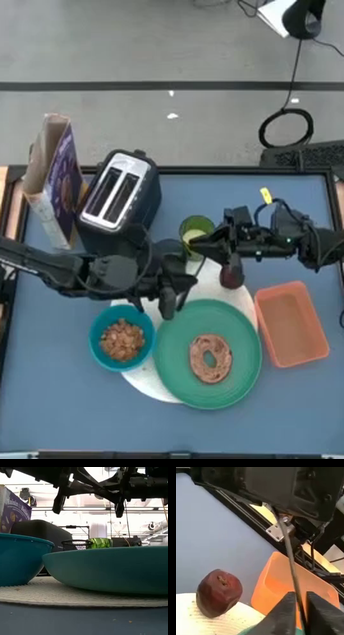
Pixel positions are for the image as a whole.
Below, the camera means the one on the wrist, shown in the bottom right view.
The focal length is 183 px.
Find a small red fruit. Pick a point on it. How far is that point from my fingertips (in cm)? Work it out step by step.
Where the fingertips would meet: pixel (299, 602), depth ~ 11.0 cm
Small red fruit: pixel (219, 592), depth ~ 24.7 cm
Forward = object depth - fingertip depth = 24.7 - 11.0 = 13.7 cm
Right of the fingertips ~ -9.7 cm
Down from the fingertips ~ 1.1 cm
Total distance = sqrt(forward**2 + right**2 + down**2) = sqrt(13.7**2 + (-9.7)**2 + 1.1**2) = 16.8 cm
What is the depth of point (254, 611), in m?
0.345
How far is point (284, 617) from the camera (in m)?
0.072
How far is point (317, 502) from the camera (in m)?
0.132
